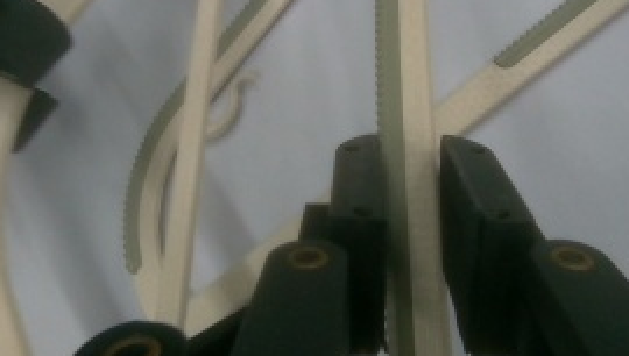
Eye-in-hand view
Operator: What is the depth separation between the spot at (525, 292) and the grey ribbed strip at (399, 96), the farther of the two (centimetres)? Return JSON.
Robot: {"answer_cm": 2.4}
Operator: Estimate the camera's range to the spot at (92, 29). Report lengths in centimetres. Return JSON.
Robot: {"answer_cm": 20.1}
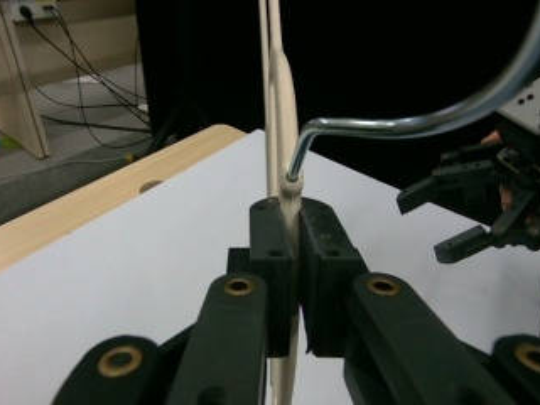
Operator: What is the depth separation between the spot at (259, 260) and the spot at (83, 277), the farther of the two (centimetres)? Return JSON.
Robot: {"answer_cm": 31.8}
Operator: Estimate the camera's range to the spot at (270, 232). Report lengths in centimetres. Return JSON.
Robot: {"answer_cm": 8.9}
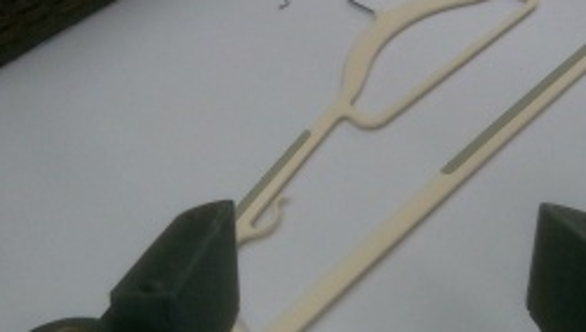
Operator: What is the depth separation between the spot at (561, 241) and the spot at (67, 156), the farther of the two (centimetres)? Return JSON.
Robot: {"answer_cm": 23.5}
Operator: Estimate the camera's range to the spot at (264, 85). Report lengths in centimetres. Return JSON.
Robot: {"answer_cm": 32.7}
